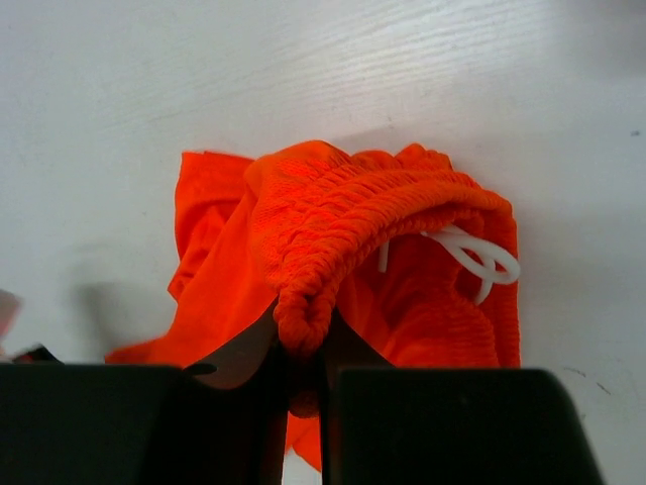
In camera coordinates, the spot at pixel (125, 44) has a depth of 12.7 inches.
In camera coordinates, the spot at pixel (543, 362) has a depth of 11.1 inches.
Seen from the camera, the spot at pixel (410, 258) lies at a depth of 10.1 inches.
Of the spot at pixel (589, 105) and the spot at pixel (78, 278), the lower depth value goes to the spot at pixel (589, 105).
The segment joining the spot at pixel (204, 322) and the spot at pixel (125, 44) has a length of 9.6 inches.
